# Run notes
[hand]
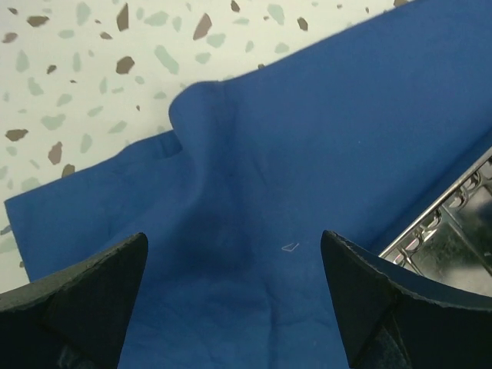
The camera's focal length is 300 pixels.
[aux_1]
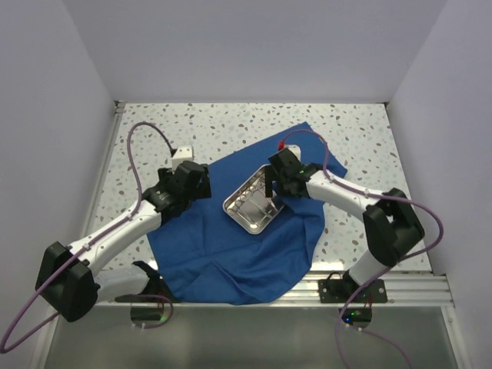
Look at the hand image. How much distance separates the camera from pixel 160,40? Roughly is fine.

27 centimeters

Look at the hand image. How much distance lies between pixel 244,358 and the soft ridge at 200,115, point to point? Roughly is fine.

19 centimeters

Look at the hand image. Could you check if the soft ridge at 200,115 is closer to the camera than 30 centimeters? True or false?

true

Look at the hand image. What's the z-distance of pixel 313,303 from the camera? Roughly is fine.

26 centimeters

